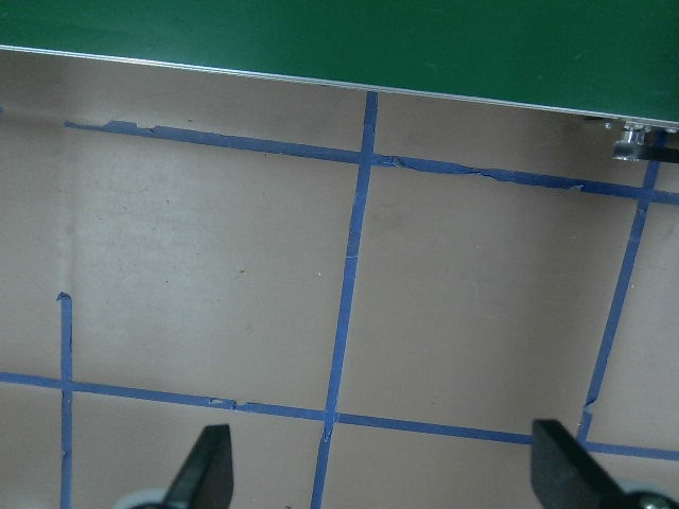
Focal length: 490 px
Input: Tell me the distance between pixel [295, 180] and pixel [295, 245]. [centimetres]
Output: Just about 5.6 cm.
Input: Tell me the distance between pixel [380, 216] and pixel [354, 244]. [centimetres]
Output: Just about 3.2 cm.
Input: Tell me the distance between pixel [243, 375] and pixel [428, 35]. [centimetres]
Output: Just about 32.3 cm.
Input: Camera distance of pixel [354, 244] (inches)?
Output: Approximately 16.8 in.
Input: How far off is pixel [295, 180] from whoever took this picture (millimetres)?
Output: Its depth is about 415 mm.
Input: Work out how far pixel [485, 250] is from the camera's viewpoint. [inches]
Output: The camera is 16.8 in from pixel [485, 250].
